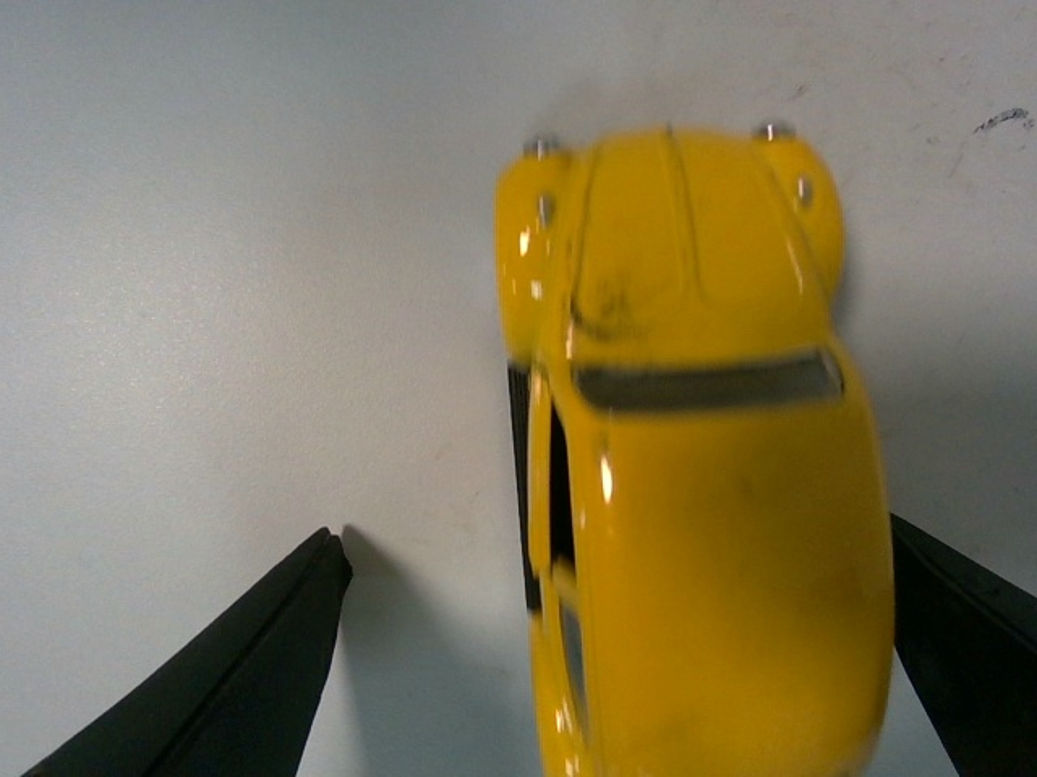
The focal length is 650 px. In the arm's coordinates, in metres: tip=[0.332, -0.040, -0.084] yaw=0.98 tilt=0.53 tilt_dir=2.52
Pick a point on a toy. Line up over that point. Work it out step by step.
Toy: pixel (695, 470)
Going straight down, the gripper lands at: (569, 540)
Error right in the picture ≈ 0.010 m
Error up in the picture ≈ 0.015 m
Picture right, in the arm's axes = (cos(yaw), sin(yaw)) = (cos(0.98), sin(0.98)) = (0.557, 0.830)
Picture up, in the arm's axes = (-sin(yaw), cos(yaw)) = (-0.830, 0.557)
Move = error right × picture right + error up × picture up = 0.010 × (0.557, 0.830) + 0.015 × (-0.830, 0.557) = (-0.007, 0.017) m
Goal = tip + move = (0.332, -0.040) + (-0.007, 0.017) = (0.325, -0.023) m
Distance to move = √((-0.007)² + 0.017²) = 0.018 m
Lined up to begin with (within 0.02 m)? 0.018 < 0.02, so yes
